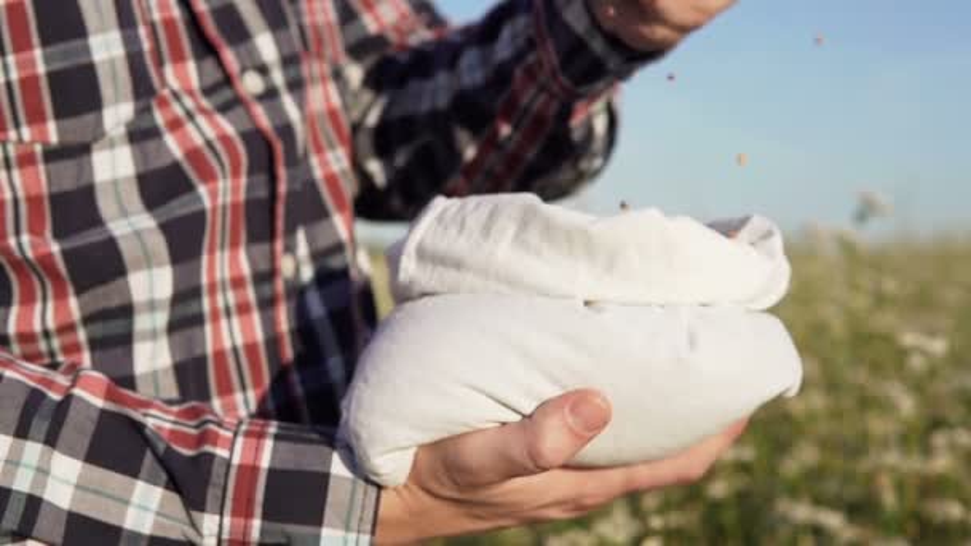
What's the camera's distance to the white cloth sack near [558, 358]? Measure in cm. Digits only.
73.0
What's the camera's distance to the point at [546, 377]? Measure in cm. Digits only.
73.4
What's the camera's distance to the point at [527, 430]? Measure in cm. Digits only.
72.3
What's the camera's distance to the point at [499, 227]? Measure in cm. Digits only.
75.9
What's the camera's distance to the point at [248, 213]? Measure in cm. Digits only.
88.5
